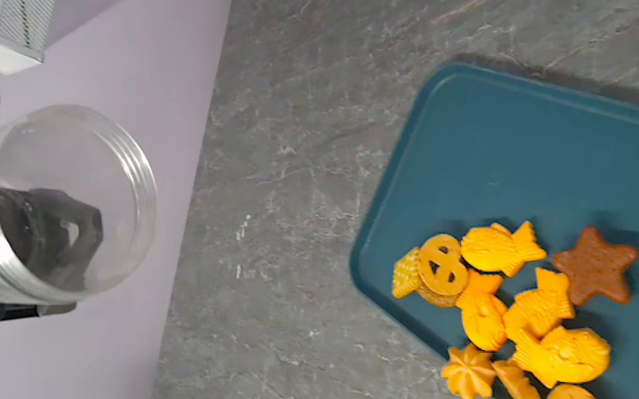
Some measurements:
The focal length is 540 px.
The distance from the camera to the spot at (359, 347) comes out to 53.7 cm.
The camera sees the spot at (209, 100) at a depth of 87.4 cm.
The range from the camera to the spot at (41, 294) is 16.3 cm.
